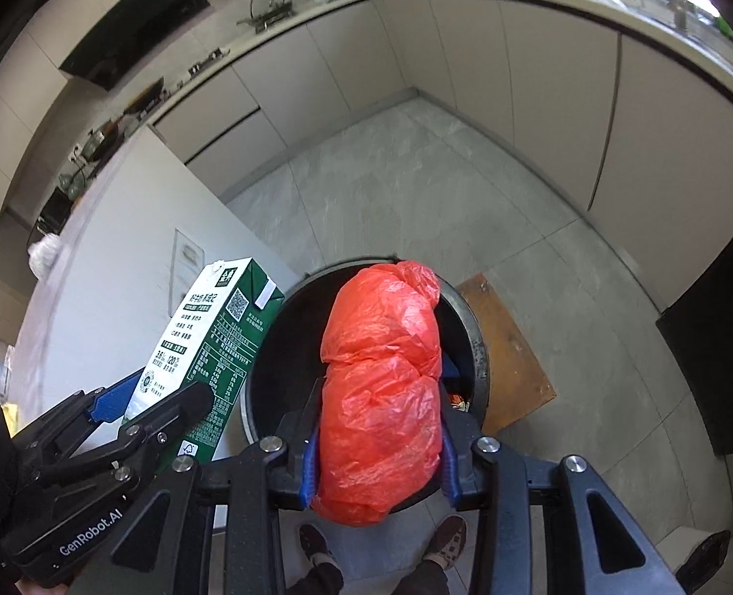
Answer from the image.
The surface at <521, 210> sits 104 cm from the camera.
In camera coordinates, the surface at <353, 179> has a depth of 143 cm.
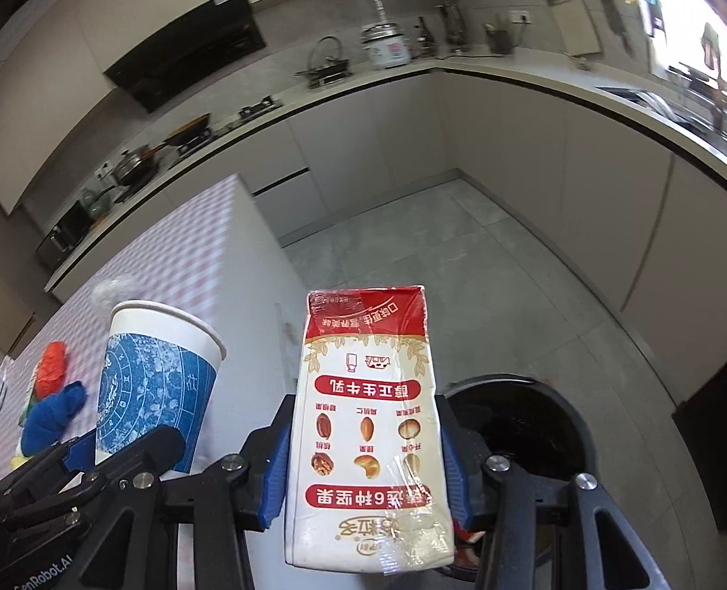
The surface at <441, 541> sits 7 cm from the camera.
In camera coordinates, the surface at <375, 416> has a depth of 10 cm.
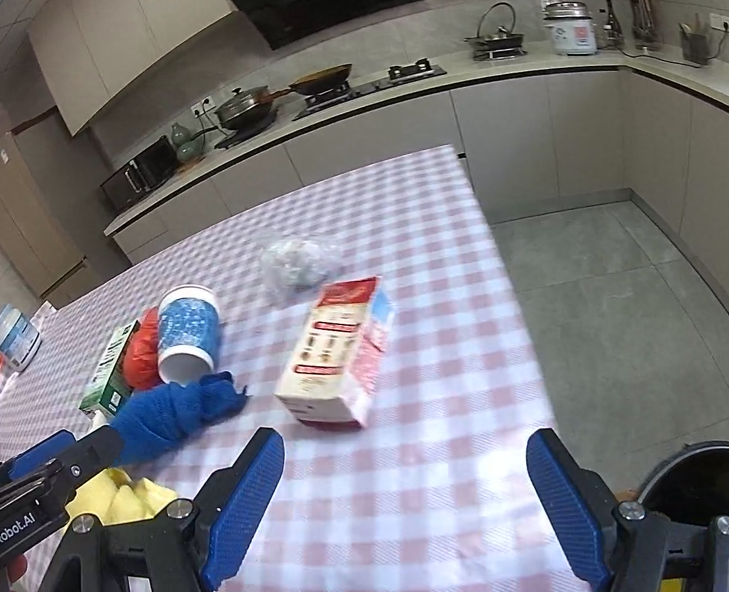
The surface at <658, 181> sits 125 cm from the camera.
In camera coordinates, the surface at <326, 146> has a depth of 161 cm.
